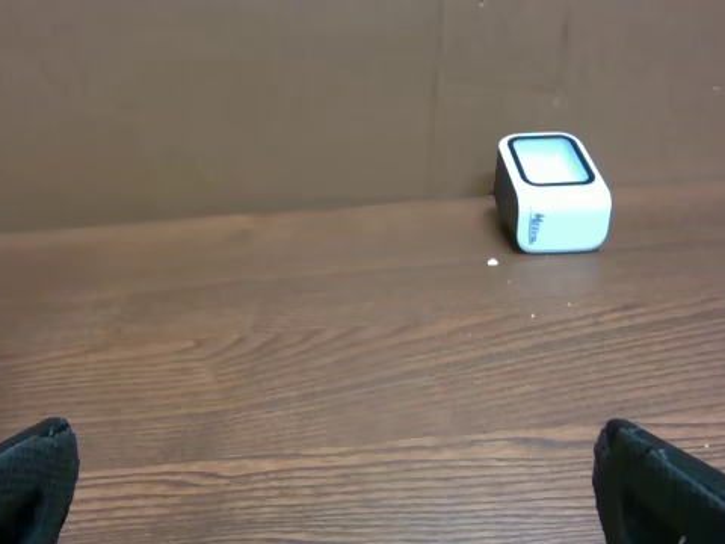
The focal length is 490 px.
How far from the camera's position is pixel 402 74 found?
57.3 cm

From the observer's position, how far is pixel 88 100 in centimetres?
55.0

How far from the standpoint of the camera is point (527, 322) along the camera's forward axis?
41.1 cm

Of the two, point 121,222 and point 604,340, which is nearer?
point 604,340

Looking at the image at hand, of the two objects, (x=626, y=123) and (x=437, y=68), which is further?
(x=626, y=123)

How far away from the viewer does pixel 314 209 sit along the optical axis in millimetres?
625

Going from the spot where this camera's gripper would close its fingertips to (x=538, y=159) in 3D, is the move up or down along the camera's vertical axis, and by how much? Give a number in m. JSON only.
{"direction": "up", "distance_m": 0.151}

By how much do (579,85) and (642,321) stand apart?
32.5 centimetres

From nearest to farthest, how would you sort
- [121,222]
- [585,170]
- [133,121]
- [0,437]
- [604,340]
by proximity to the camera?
[0,437]
[604,340]
[585,170]
[133,121]
[121,222]

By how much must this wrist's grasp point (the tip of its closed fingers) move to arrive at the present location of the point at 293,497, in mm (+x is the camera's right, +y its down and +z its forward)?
(-31, 92, 176)

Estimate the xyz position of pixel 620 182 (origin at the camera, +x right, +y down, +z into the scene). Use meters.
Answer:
(0.338, -0.118, 0.668)

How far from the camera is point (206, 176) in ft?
1.993

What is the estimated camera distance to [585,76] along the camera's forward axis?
596mm

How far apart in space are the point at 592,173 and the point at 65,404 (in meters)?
0.512

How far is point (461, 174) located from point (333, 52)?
0.220m

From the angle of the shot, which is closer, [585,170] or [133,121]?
[585,170]

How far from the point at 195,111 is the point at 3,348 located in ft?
1.077

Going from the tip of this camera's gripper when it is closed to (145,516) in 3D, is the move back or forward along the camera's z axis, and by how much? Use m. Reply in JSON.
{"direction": "forward", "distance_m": 0.165}

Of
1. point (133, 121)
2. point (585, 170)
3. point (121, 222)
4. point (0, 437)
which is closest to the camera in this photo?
point (0, 437)

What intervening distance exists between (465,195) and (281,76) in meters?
0.276

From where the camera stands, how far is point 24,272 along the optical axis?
49.8 centimetres

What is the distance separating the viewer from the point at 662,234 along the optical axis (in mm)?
540

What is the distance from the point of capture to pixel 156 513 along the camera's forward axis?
0.859ft

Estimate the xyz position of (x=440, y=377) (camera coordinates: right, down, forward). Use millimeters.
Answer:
(55, 75, 356)

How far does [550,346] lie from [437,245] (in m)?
0.182

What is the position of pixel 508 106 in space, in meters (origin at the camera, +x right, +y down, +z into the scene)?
(0.174, -0.199, 0.604)

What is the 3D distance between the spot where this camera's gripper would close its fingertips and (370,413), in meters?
0.239
